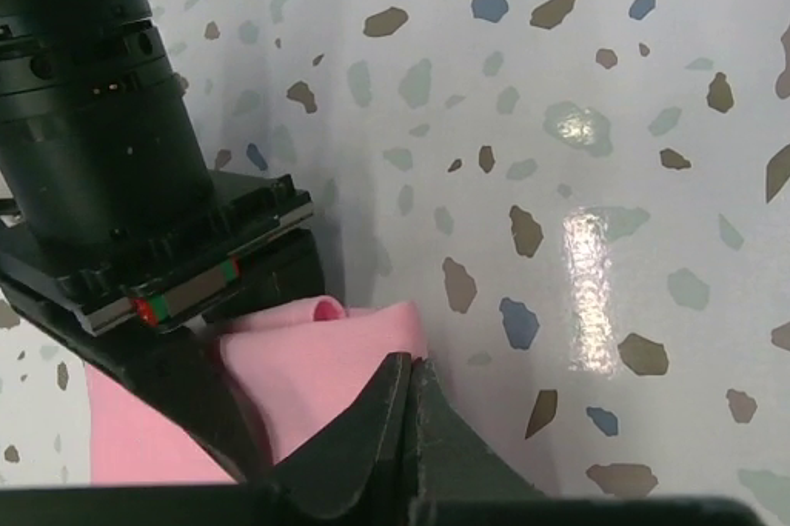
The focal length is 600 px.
* **the pinched pink cloth at 304,357 depth from viewpoint:** 0.184 m
* **L/R of the pinched pink cloth at 304,357 w.r.t. gripper:** Left
